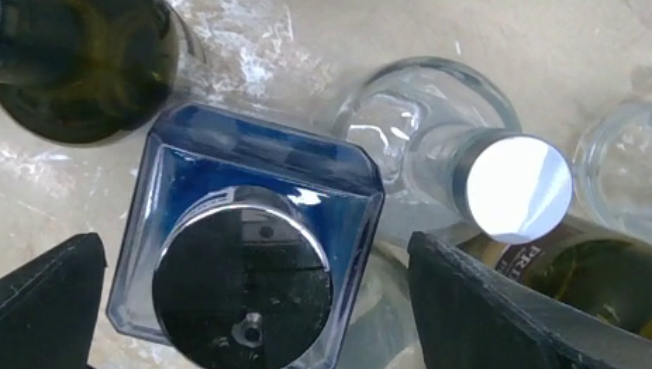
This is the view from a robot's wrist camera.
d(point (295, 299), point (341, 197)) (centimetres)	4.0
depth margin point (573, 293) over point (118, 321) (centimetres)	10.2
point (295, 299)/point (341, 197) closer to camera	point (295, 299)
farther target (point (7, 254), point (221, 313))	point (7, 254)
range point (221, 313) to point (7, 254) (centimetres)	36.1
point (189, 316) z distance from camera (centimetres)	11.1
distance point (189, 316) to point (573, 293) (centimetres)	18.3
